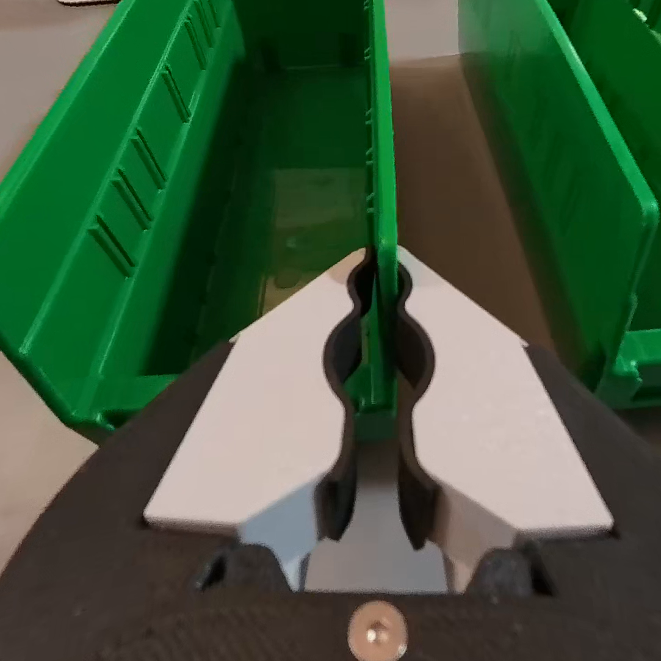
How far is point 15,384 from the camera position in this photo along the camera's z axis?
0.230m

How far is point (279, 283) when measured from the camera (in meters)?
0.238

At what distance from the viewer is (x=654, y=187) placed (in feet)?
0.772

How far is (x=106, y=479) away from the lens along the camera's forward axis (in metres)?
0.075

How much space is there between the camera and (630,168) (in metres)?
0.110

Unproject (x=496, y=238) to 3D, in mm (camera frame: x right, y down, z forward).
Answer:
(84, -48, 235)

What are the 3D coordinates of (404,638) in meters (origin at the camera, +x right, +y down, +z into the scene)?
(0.008, 0.031, 0.053)

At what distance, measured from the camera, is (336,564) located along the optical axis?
0.172 m

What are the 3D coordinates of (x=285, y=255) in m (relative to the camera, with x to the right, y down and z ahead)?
(-0.021, -0.040, 0.248)

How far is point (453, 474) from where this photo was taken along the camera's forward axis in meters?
0.071

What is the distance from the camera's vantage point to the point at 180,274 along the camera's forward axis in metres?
0.214

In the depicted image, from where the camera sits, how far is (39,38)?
41.4 cm
